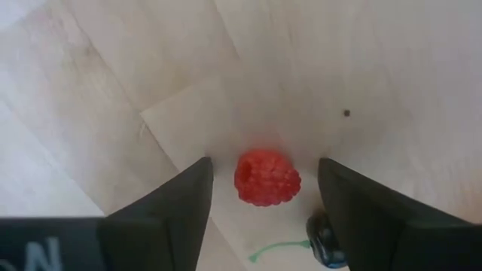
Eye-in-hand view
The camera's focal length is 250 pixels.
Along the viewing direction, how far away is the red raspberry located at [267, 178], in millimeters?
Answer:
~78 mm
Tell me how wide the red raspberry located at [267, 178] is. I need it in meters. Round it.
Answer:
~0.02 m
